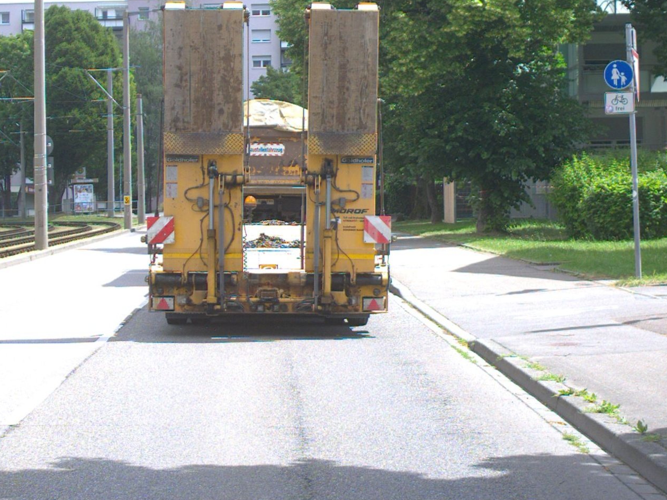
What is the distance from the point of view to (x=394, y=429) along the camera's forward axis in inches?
464

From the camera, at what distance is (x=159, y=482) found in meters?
9.61

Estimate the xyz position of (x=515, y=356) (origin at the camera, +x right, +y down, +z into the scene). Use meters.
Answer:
(1.61, 0.94, 16.06)

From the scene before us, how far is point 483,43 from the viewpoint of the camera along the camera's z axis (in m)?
51.9

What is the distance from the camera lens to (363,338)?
19179mm

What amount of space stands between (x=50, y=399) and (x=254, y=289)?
5.64 m

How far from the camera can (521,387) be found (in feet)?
47.7

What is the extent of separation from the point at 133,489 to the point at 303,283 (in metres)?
9.44

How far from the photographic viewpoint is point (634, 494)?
9.42 m

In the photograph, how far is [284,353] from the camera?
1752 centimetres

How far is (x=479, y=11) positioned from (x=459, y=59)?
9.07 feet

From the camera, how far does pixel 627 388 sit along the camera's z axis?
13.3 metres

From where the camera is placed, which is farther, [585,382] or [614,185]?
[614,185]

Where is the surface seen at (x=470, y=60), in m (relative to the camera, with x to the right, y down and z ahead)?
(3.89, -5.35, 51.53)

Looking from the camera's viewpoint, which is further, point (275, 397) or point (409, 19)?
point (409, 19)

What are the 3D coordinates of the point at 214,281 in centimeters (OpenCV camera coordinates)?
(-122, 32, 1856)

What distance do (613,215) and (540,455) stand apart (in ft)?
111

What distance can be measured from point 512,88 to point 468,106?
4.36 ft

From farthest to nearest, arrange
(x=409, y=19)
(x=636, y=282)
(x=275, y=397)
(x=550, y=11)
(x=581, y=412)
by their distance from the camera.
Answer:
(x=409, y=19) > (x=550, y=11) > (x=636, y=282) > (x=275, y=397) > (x=581, y=412)

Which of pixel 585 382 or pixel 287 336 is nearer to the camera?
pixel 585 382

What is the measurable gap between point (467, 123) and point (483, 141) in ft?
3.49

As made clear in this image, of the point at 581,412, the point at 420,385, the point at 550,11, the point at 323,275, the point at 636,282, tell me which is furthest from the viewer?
the point at 550,11

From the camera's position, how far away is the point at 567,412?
1290cm
